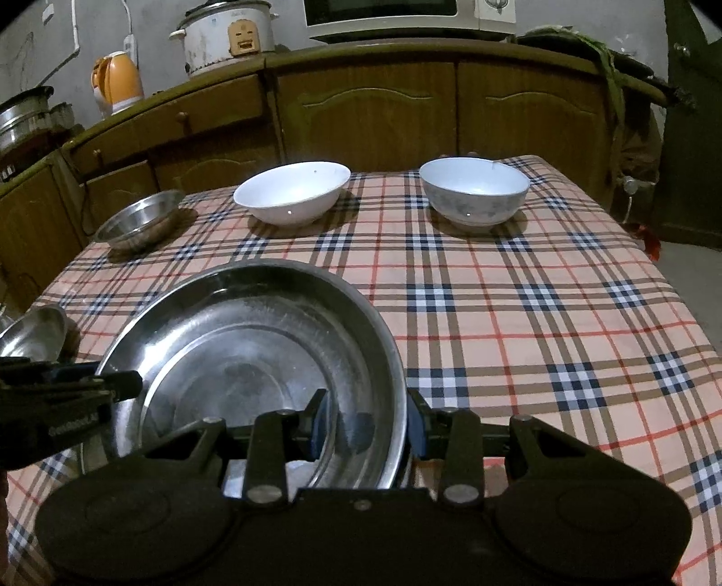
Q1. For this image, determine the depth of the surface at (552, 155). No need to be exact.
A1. Approx. 582 mm

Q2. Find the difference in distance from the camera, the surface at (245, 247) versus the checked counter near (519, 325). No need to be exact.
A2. Approx. 136 mm

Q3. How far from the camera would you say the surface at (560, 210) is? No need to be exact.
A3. Approx. 386 mm

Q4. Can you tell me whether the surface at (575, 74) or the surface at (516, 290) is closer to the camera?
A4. The surface at (516, 290)

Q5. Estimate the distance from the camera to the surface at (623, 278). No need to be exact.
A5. Approx. 270 mm

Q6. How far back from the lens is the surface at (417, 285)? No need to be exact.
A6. Approx. 300 mm

